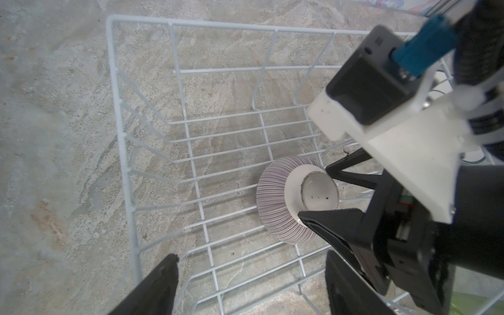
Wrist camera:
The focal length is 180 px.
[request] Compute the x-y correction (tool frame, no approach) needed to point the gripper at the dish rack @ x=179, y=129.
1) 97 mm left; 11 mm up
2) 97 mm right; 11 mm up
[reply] 1)
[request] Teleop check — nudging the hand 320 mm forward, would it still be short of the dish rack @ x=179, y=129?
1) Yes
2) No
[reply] 2)
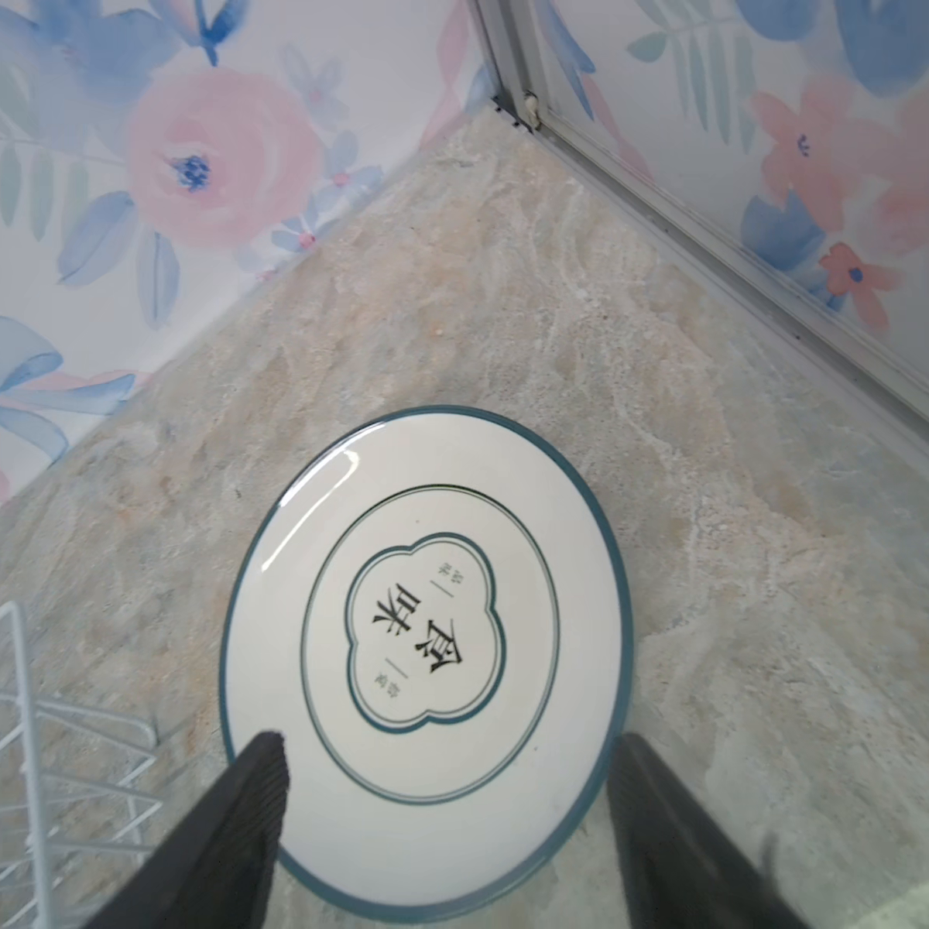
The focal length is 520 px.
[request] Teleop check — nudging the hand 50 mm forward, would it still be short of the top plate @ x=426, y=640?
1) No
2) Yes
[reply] 2)
